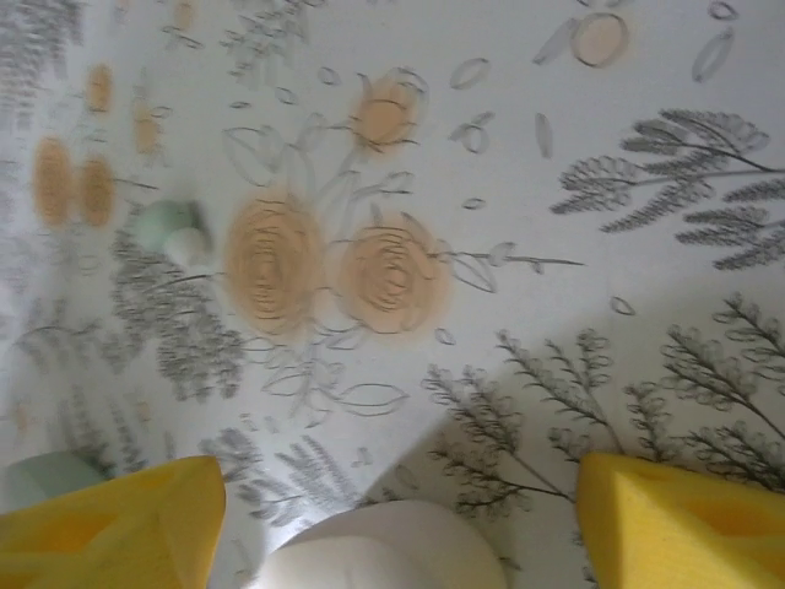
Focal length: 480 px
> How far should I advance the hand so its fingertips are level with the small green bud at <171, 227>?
around 7.3 cm
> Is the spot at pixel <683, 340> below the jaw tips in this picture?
no
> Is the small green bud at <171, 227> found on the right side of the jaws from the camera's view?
no
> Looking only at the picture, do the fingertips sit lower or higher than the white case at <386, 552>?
higher
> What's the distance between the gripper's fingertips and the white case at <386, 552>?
around 1.6 cm
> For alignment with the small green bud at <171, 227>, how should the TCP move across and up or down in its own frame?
left: 7.0 cm, up: 2.8 cm
